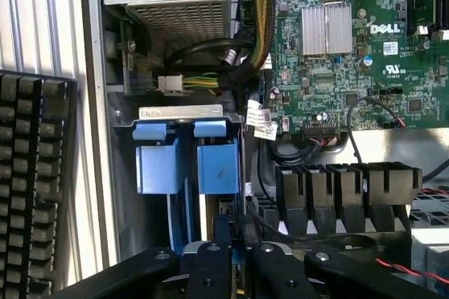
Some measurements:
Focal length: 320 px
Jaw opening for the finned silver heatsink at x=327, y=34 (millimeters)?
44 mm

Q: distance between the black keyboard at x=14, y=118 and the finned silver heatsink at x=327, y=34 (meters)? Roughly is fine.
0.31 m

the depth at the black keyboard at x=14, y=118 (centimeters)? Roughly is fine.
30 cm

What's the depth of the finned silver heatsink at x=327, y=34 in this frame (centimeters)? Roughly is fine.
28 cm

